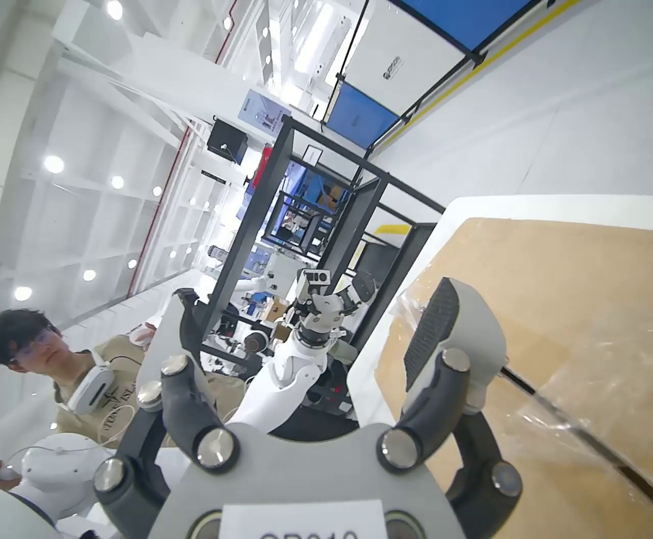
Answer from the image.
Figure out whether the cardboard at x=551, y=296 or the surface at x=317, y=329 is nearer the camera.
the cardboard at x=551, y=296
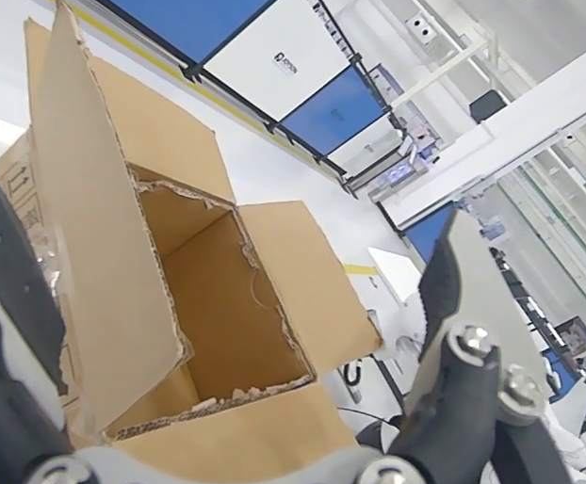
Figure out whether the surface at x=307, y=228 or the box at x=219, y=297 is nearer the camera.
the box at x=219, y=297
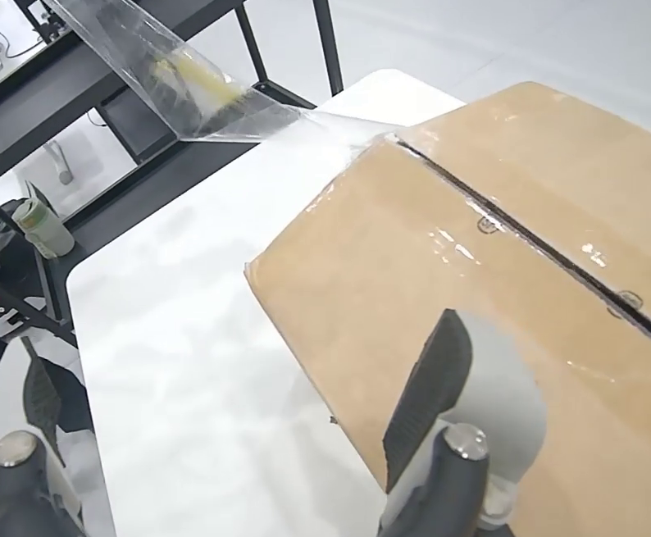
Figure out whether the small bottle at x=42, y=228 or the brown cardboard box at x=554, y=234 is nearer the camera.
the brown cardboard box
